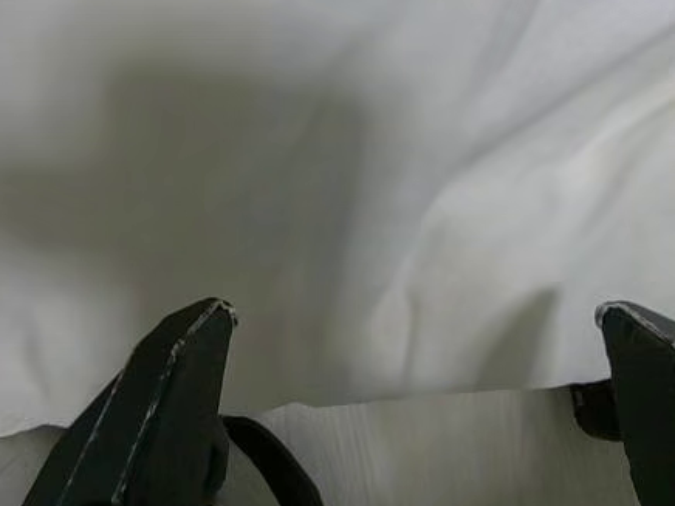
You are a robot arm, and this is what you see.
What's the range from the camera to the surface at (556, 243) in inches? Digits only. 5.3
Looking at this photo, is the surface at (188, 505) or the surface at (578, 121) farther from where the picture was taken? surface at (578, 121)
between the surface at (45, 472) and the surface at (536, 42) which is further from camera surface at (536, 42)
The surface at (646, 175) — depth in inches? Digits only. 5.2
